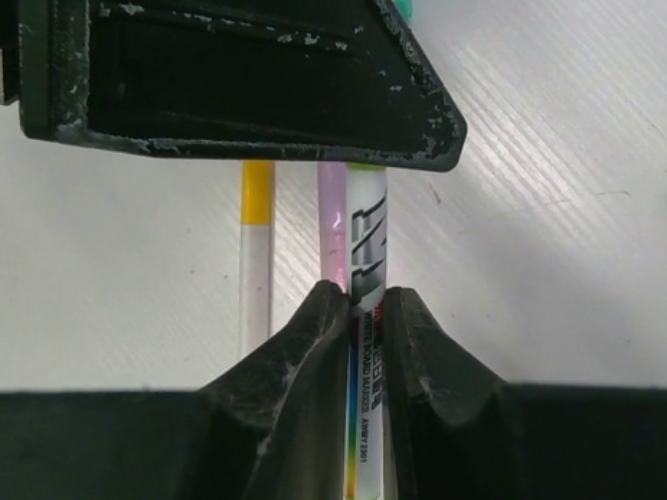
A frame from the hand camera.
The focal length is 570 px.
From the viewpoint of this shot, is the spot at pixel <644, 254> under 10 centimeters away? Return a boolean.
false
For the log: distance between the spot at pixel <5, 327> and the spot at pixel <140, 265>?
86 millimeters
